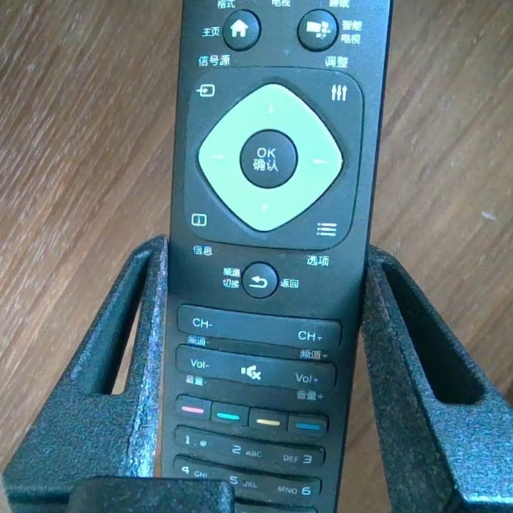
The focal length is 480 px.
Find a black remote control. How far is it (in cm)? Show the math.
Position in the image: (283, 57)
Endpoints: (168, 253), (364, 264)
Size in pixels = √((364 - 168)² + (264 - 253)²) = 196 px
Physical size ≈ 4.8 cm
Distance from the camera = focal length × physical size / size in pixels = 480 × 4.8 / 196 = 11.8 cm
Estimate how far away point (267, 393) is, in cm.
12.1
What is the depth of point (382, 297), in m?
0.100
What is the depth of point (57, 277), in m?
0.182
